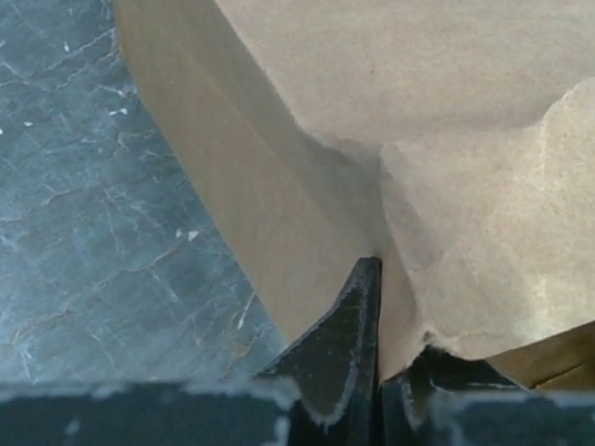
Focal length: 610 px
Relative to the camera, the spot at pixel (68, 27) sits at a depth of 35 centimeters.
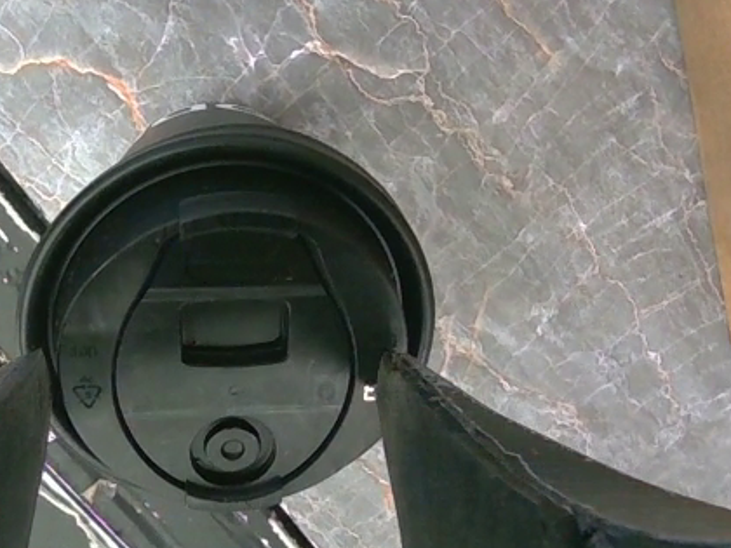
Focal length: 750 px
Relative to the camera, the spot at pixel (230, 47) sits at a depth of 24 centimeters.
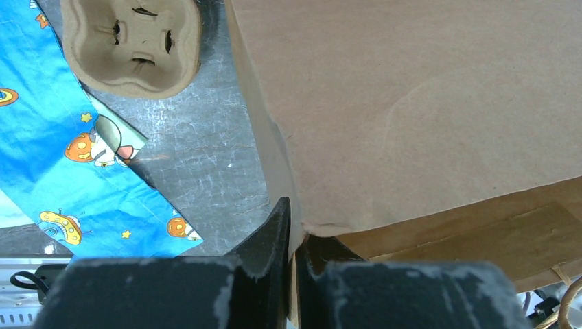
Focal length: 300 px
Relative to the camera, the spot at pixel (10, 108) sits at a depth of 31 centimeters.
